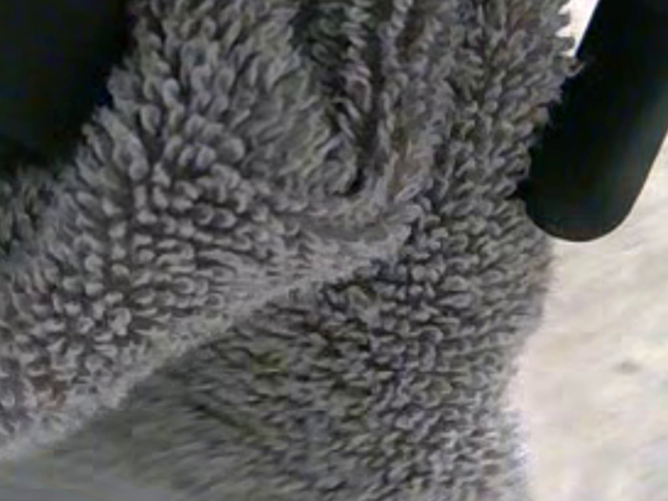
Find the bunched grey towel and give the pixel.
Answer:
(241, 267)

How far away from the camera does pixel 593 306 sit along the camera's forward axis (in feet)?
1.930

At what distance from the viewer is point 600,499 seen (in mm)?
578

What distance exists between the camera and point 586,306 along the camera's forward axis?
1.930 feet

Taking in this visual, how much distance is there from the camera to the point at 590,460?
58.0cm

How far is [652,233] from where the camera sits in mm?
591
